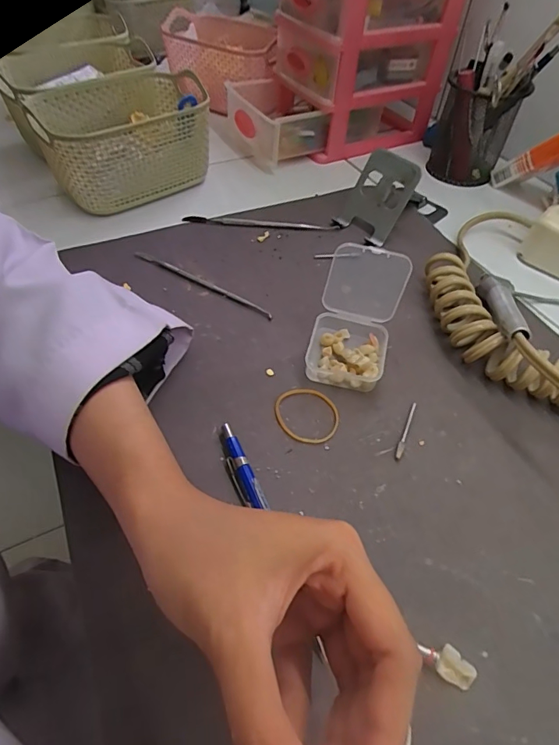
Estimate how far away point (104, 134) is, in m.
0.428
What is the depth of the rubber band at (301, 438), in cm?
30.0
